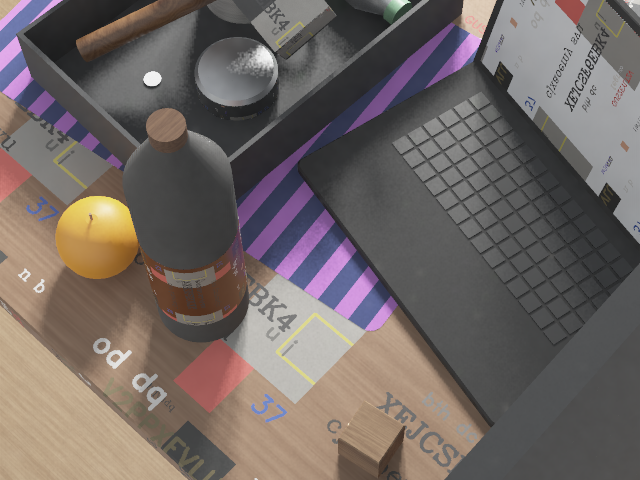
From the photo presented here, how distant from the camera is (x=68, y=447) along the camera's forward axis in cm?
210.5

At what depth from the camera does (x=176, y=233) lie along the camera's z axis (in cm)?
106.4

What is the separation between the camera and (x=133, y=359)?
1252mm

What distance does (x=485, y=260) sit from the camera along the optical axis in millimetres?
1281

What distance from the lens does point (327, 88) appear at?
131.0 centimetres

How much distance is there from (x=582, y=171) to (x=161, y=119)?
0.48 m

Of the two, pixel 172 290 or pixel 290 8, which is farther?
pixel 290 8

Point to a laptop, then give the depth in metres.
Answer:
(502, 192), 1.314 metres

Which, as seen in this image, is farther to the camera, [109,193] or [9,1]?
[9,1]

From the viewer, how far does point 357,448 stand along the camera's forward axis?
116.4cm

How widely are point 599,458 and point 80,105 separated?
62.1cm

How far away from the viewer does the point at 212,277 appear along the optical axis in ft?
3.76

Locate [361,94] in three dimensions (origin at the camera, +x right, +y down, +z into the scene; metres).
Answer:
(0.043, -0.150, 1.380)

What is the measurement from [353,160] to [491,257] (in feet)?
0.56

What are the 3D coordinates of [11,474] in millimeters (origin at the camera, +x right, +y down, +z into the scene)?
(-481, 365, 2086)

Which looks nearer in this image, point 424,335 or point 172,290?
point 172,290

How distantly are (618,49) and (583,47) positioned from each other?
4.6 cm

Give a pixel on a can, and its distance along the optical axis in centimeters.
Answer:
(237,78), 135.0 centimeters

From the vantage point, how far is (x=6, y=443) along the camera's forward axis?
2109 millimetres
